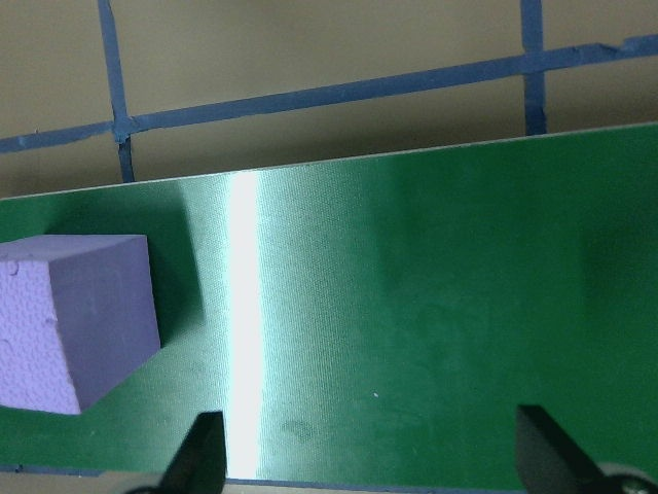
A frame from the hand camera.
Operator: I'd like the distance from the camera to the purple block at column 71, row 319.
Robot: 18.3 cm
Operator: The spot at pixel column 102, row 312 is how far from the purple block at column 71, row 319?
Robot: 1.4 cm
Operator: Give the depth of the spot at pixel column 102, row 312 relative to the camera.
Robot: 19.7 cm
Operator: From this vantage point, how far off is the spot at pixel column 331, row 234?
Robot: 20.0 cm
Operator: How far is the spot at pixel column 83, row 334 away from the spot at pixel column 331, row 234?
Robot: 10.7 cm
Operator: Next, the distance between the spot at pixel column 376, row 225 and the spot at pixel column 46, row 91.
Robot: 24.4 cm
